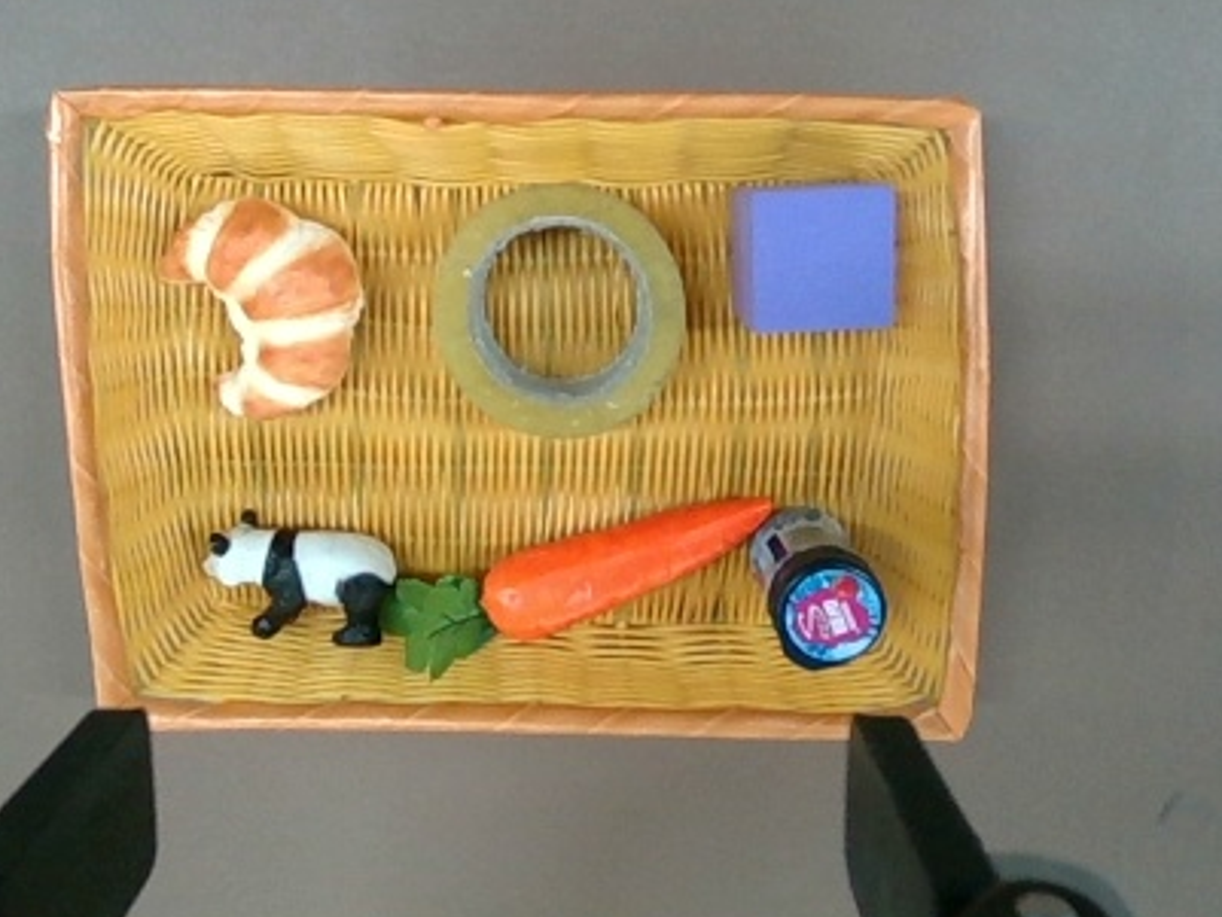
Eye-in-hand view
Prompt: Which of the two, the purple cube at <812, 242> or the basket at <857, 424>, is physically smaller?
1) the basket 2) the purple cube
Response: 2)

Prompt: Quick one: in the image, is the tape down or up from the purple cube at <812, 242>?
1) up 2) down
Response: 2)

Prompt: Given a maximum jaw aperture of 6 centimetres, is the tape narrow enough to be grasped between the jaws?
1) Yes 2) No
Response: 2)

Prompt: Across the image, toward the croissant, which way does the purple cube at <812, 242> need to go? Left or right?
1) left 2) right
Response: 1)

